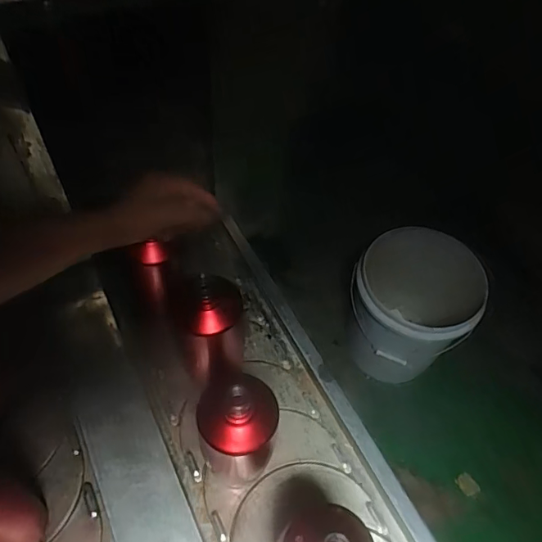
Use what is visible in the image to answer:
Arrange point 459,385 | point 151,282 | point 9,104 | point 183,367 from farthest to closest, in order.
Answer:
point 459,385 → point 151,282 → point 183,367 → point 9,104

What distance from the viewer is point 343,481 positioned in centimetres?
59.0

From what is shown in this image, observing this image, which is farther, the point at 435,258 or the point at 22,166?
the point at 435,258

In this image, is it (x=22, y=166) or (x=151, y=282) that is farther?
(x=151, y=282)

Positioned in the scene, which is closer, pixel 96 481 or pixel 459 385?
pixel 96 481

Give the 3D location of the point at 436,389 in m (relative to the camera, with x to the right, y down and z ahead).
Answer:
(0.484, 0.345, 1.407)

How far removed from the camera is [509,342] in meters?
1.386

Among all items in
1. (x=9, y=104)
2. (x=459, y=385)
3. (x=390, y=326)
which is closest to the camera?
(x=9, y=104)

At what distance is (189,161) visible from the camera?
872 mm

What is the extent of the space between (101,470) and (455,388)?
111.8 cm

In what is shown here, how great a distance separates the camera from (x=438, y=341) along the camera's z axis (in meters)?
1.138

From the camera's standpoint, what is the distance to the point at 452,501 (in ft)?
4.004

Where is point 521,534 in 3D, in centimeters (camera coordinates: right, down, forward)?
(65.0, 68.4, 125.1)

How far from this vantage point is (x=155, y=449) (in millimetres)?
587

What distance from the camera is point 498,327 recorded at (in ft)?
4.578

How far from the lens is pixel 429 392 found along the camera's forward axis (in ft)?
4.598

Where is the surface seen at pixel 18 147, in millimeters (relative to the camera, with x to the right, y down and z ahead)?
(-280, -137, 534)

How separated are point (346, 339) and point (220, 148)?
79.2 centimetres

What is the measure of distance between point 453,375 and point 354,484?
0.930 metres

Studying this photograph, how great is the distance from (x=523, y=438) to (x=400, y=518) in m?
0.958

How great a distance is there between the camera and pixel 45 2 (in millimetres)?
446

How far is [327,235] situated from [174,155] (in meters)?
0.674

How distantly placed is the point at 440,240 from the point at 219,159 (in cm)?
64.1
